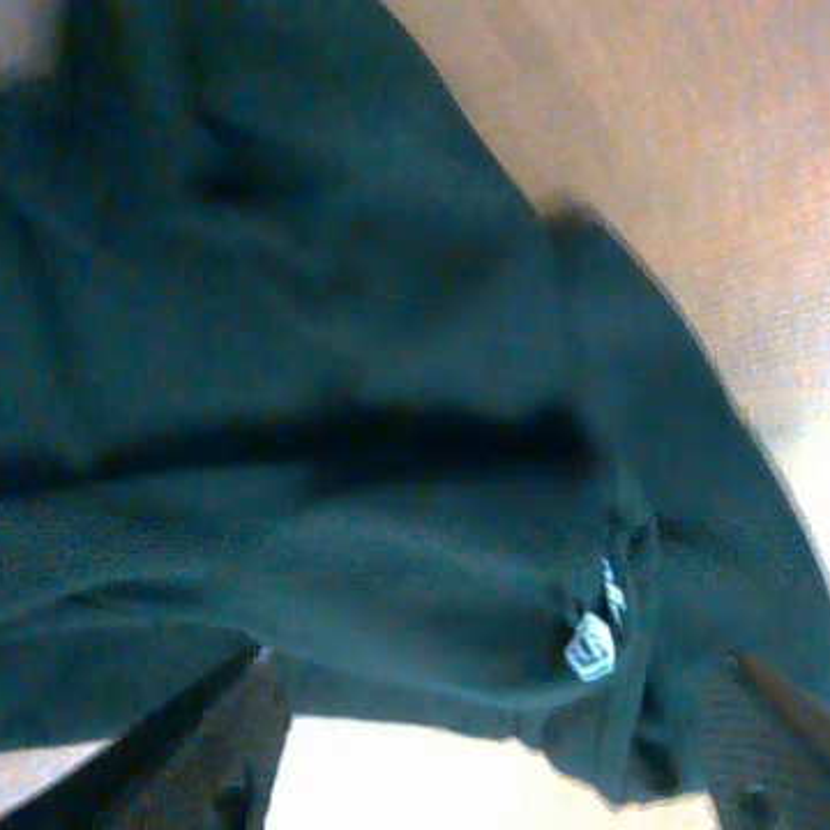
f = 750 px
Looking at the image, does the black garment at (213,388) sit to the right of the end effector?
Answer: No.
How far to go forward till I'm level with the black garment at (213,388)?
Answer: 199 millimetres.
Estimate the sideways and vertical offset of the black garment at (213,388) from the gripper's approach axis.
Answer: 111 millimetres left; 43 millimetres down.
